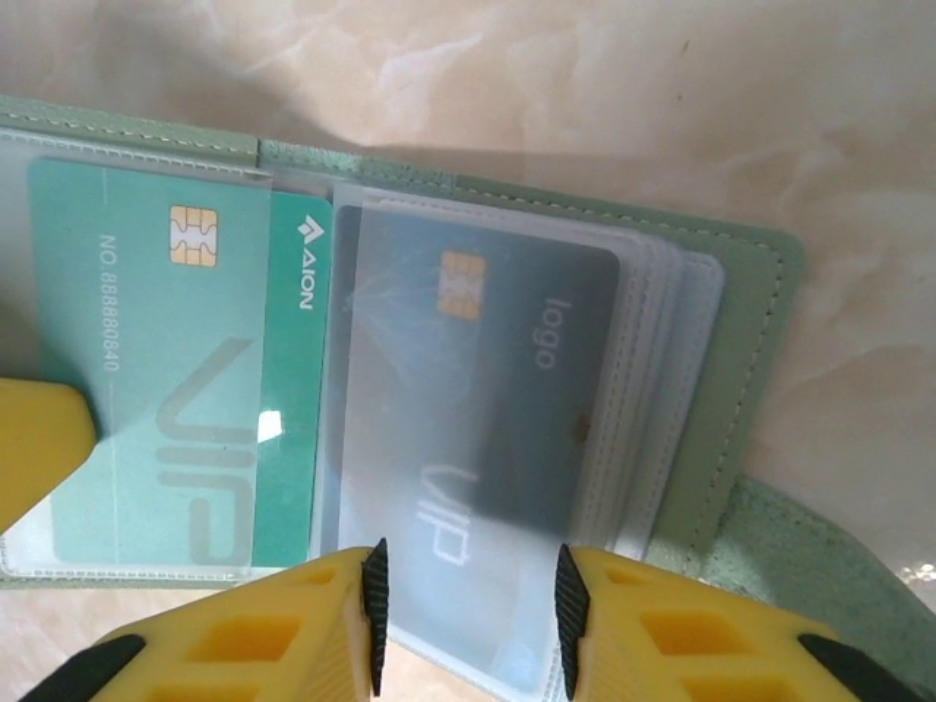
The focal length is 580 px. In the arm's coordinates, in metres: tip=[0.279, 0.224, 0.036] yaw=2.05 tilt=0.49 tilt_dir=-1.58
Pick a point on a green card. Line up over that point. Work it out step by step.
Green card: pixel (148, 380)
Where the gripper would land: (508, 528)
Gap right in the image ≈ -0.072 m
Gap up in the image ≈ 0.024 m
Image right, in the arm's axes = (cos(yaw), sin(yaw)) = (cos(2.05), sin(2.05)) = (-0.461, 0.887)
Image up, in the arm's axes = (-sin(yaw), cos(yaw)) = (-0.887, -0.461)
Move = gap right × image right + gap up × image up = -0.072 × (-0.461, 0.887) + 0.024 × (-0.887, -0.461) = (0.012, -0.075) m
New position = tip + move = (0.279, 0.224) + (0.012, -0.075) = (0.291, 0.149) m
Distance to move = √(0.012² + (-0.075)²) = 0.076 m
Lined up already (within 0.02 m)? 0.076 ≥ 0.02, so no
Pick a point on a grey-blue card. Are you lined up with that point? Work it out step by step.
Grey-blue card: pixel (512, 380)
Where the gripper would land: (508, 528)
Gap right in the image ≈ 0.001 m
Gap up in the image ≈ 0.029 m
Image right, in the arm's axes = (cos(yaw), sin(yaw)) = (cos(2.05), sin(2.05)) = (-0.461, 0.887)
Image up, in the arm's axes = (-sin(yaw), cos(yaw)) = (-0.887, -0.461)
Move = gap right × image right + gap up × image up = 0.001 × (-0.461, 0.887) + 0.029 × (-0.887, -0.461) = (-0.026, -0.012) m
New position = tip + move = (0.279, 0.224) + (-0.026, -0.012) = (0.253, 0.212) m
Distance to move = √((-0.026)² + (-0.012)²) = 0.029 m
Lined up (within 0.02 m)? 0.029 ≥ 0.02, so no
